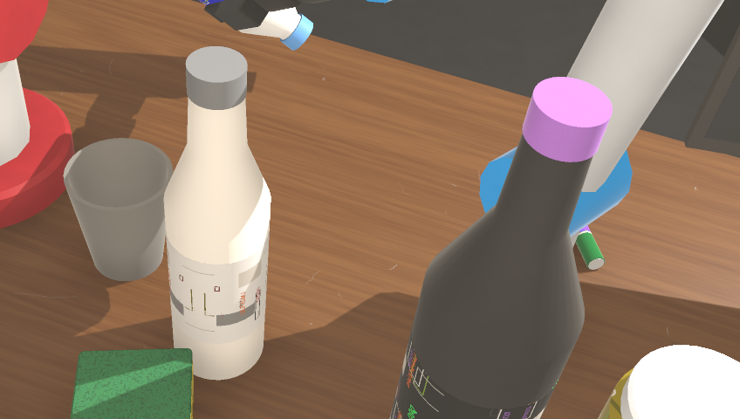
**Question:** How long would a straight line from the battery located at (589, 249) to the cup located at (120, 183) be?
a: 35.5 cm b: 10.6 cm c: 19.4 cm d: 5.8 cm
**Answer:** a

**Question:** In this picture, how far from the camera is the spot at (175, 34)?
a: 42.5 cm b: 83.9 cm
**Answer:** b

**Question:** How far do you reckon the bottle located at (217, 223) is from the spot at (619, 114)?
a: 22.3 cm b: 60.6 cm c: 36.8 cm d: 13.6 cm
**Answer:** a

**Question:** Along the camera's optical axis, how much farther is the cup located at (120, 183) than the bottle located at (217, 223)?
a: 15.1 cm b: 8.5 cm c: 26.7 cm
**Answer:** a

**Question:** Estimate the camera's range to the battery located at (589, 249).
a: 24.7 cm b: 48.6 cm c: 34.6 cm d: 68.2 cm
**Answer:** d

